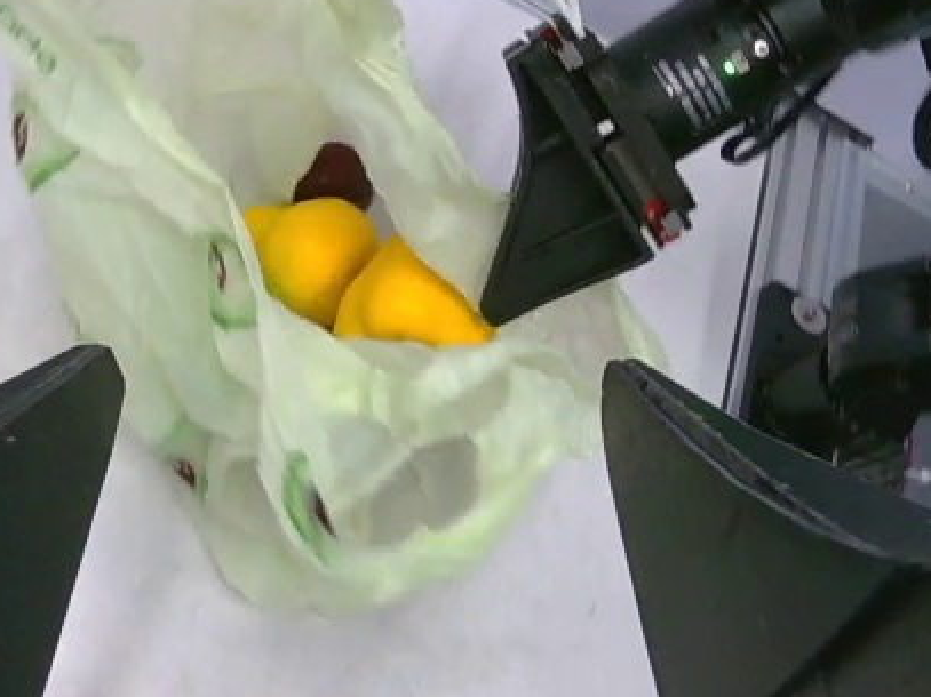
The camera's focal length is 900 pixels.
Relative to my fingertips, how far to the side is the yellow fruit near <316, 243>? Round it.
left: 0.03 meters

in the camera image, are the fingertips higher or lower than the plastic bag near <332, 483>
higher

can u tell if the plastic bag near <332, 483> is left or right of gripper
left

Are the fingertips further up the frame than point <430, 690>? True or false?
true

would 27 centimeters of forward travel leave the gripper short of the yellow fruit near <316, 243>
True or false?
false

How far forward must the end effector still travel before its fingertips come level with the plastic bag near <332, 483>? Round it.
roughly 0.07 meters

